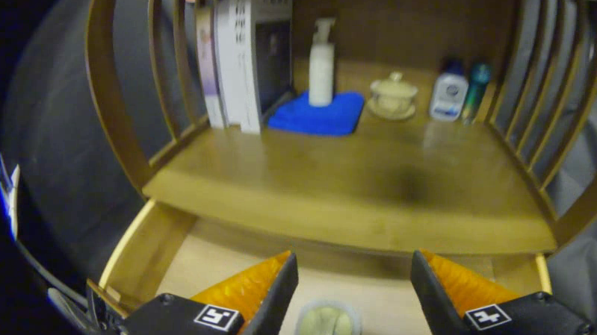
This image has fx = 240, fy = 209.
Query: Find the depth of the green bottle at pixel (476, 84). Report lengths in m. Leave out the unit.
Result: 0.325
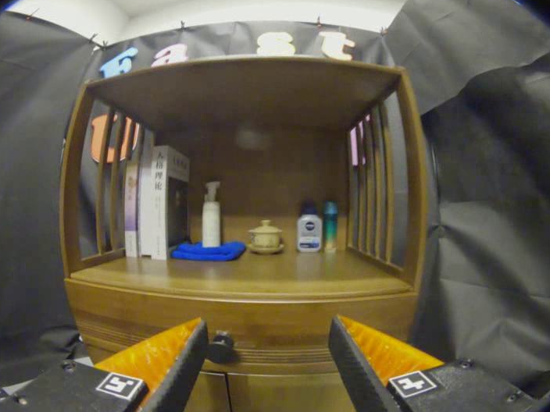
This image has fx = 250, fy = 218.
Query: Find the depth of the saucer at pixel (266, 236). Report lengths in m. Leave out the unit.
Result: 0.572
